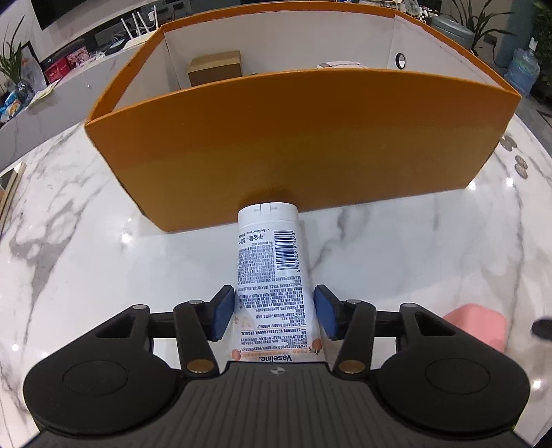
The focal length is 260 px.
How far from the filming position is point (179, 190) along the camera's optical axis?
15.3 cm

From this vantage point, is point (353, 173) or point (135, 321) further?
point (353, 173)

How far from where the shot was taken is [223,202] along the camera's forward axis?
0.170 metres

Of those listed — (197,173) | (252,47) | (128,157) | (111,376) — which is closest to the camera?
(111,376)

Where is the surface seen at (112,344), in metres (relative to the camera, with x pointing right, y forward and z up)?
(-0.050, 0.061, -0.035)

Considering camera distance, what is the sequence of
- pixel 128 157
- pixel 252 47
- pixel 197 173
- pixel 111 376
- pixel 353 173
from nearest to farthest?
1. pixel 111 376
2. pixel 128 157
3. pixel 197 173
4. pixel 353 173
5. pixel 252 47

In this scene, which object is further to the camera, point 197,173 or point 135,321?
point 197,173

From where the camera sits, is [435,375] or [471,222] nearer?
[435,375]

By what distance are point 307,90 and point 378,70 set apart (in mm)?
37

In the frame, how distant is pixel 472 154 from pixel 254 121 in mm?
175

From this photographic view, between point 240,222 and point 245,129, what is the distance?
6.8 centimetres

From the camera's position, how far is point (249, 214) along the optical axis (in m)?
0.169

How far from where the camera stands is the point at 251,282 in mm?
143

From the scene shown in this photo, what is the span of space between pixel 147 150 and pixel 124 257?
0.362 feet

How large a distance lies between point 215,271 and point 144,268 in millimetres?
60

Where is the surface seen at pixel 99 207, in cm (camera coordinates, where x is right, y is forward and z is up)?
(-18.0, 21.7, 2.4)

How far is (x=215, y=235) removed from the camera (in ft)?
0.630

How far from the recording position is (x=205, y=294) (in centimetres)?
16.9

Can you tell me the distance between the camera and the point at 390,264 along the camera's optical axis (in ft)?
0.562

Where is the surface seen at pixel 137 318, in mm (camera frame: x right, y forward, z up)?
(-49, 79, -32)

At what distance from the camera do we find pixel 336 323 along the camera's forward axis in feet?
0.327

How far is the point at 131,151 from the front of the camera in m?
0.118

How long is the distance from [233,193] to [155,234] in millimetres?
83
